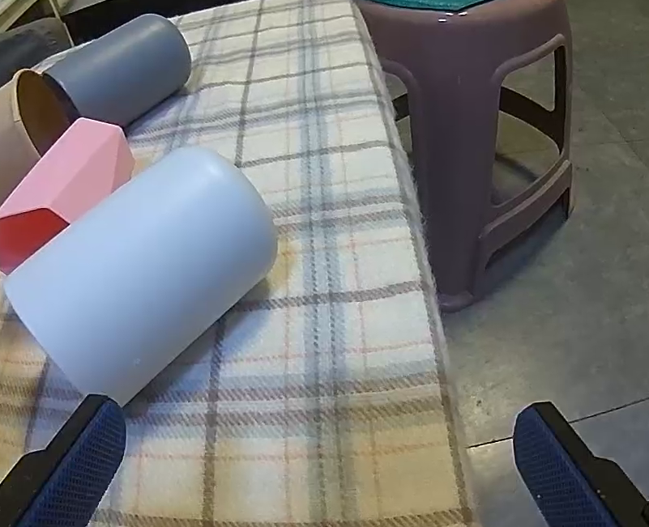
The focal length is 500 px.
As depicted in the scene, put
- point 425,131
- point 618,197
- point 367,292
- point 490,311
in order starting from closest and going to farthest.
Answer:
point 367,292, point 425,131, point 490,311, point 618,197

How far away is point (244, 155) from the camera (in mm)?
297

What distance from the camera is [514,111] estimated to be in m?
0.907

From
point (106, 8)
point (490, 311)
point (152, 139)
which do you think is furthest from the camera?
point (106, 8)

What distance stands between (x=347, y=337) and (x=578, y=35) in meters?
1.613

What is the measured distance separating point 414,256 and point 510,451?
1.769 feet

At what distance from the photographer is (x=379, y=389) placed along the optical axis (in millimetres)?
187

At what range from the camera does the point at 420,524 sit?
0.494 feet

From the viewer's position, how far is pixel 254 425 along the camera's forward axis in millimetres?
185

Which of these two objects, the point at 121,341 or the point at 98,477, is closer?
the point at 98,477

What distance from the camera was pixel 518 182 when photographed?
0.924 meters

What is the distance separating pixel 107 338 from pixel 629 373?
77.0 cm

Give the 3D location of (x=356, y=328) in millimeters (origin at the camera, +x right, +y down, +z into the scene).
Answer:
(13, 27, 207)

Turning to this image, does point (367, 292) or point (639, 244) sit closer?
point (367, 292)

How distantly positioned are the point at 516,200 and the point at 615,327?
0.900ft

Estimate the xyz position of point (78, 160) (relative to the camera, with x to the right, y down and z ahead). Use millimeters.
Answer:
(-127, -53, 233)

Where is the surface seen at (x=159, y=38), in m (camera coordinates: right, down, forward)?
(-0.120, -0.164, 0.323)

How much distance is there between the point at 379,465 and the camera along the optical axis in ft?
0.549

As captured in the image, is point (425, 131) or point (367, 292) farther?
point (425, 131)

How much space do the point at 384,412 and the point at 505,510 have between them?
543mm

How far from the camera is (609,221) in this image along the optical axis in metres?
0.864

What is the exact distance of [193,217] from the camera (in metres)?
0.178
